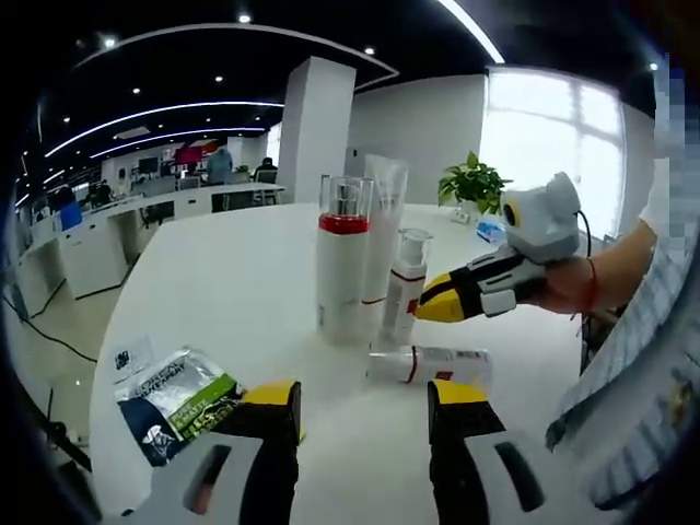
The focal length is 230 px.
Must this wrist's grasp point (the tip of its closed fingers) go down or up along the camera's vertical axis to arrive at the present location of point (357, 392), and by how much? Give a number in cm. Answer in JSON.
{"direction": "down", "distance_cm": 4.6}

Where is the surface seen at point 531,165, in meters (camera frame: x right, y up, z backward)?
(1.709, 1.117, -1.652)

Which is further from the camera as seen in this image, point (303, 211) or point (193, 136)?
point (193, 136)

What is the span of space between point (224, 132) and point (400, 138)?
462.0 cm

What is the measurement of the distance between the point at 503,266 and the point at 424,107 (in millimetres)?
3142

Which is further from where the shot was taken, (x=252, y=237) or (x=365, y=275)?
(x=252, y=237)

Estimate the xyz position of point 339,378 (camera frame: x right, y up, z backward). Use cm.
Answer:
(-1.9, -9.0, -18.9)

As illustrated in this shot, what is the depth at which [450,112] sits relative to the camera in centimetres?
211.7

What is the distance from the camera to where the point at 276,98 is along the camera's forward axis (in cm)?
338.5

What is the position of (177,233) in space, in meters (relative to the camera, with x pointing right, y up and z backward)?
(-0.557, 0.132, -0.532)

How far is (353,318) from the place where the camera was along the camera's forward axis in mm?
229

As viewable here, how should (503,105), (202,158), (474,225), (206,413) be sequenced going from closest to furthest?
(206,413), (474,225), (503,105), (202,158)

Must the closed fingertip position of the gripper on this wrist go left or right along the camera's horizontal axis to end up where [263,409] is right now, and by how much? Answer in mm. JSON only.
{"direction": "left", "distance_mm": 37}

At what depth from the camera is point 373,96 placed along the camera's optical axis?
9.510 ft

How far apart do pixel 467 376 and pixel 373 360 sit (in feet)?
0.294

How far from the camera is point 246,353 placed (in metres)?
0.199

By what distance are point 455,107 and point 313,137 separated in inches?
70.09

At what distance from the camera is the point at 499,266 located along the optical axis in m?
0.214

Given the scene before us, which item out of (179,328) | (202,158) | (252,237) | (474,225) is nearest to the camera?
(179,328)

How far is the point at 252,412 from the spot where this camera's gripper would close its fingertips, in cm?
6.6

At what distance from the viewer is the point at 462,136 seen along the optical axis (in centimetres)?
211.2

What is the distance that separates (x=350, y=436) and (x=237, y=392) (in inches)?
3.91

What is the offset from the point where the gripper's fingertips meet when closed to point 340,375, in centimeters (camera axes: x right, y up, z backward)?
(-1.5, -3.8, -6.9)

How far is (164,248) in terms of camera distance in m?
0.418

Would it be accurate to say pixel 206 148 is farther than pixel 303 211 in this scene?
Yes

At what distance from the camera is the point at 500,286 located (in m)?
0.168

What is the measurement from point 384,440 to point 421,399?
0.171ft
